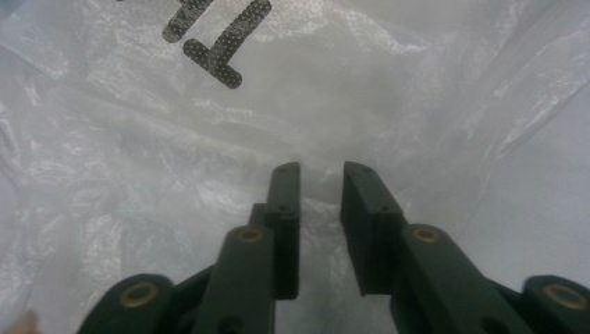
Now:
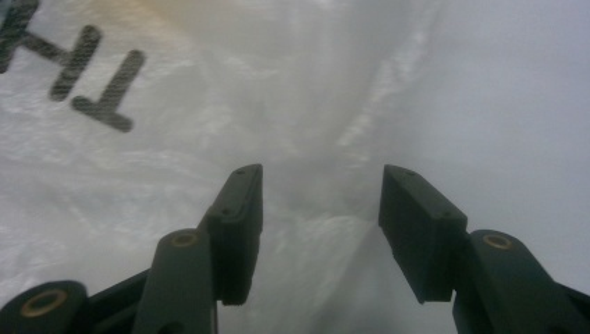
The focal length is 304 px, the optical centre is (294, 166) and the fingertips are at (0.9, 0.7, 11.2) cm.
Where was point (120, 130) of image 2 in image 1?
[227, 84]
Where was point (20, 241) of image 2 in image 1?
[113, 180]
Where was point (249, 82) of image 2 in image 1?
[384, 55]
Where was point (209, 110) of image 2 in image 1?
[322, 77]
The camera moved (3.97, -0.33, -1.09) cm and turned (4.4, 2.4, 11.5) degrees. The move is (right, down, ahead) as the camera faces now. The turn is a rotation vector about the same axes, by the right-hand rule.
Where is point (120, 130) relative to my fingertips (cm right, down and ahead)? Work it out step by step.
Match in image 1: (227, 84)
Lens distortion: small
Corrected for the turn = (227, 84) rotated by (-4.4, -2.4, -11.5) degrees = (202, 124)
Shift in x = 202 - 120 = 82 px
Pixels from centre = 202 - 294 = -92 px
Depth = (focal length × move right - pixels from centre × move ahead) / shift = (304 × 3.97 - (-92) × (-1.09)) / 82 = (1206.88 - 100.28) / 82 = 1106.6 / 82 = 13.5 cm
Right of the camera = (x - centre x) × depth / focal length = (120 - 294) × 13.5 / 304 = -7.7 cm
Down from the camera = (y - centre y) × depth / focal length = (130 - 166) × 13.5 / 304 = -1.6 cm
From the fingertips = (right, down, depth) - fingertips = (-7.7, -1.6, 13.5) - (0.9, 0.7, 11.2) = (-8.6, -2.3, 2.3) cm
Would closing now pinch that exact spot? no
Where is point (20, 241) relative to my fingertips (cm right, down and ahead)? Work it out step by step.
Match in image 1: (113, 180)
Lens distortion: small
Corrected for the turn = (113, 180) rotated by (-4.4, -2.4, -11.5) degrees = (102, 243)
Shift in x = 102 - 20 = 82 px
Pixels from centre = 102 - 294 = -192 px
Depth = (focal length × move right - pixels from centre × move ahead) / shift = (304 × 3.97 - (-192) × (-1.09)) / 82 = (1206.88 - 209.28) / 82 = 997.6 / 82 = 12.2 cm
Right of the camera = (x - centre x) × depth / focal length = (20 - 294) × 12.2 / 304 = -11.0 cm
Down from the camera = (y - centre y) × depth / focal length = (241 - 166) × 12.2 / 304 = 3.0 cm
From the fingertips = (right, down, depth) - fingertips = (-11.0, 3.0, 12.2) - (0.9, 0.7, 11.2) = (-11.9, 2.3, 1.0) cm
Would closing now pinch that exact spot? no
